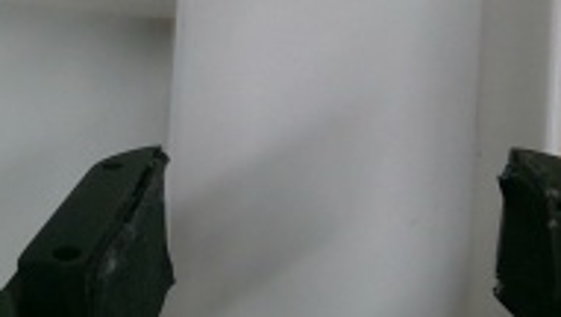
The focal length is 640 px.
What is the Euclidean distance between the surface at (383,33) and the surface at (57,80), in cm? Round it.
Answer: 8 cm
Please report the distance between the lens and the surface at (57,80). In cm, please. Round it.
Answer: 14 cm
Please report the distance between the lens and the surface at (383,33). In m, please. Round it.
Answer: 0.16 m
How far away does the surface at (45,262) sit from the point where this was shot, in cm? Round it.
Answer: 7 cm
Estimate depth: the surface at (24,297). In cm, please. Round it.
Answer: 7 cm
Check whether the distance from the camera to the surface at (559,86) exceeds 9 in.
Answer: no
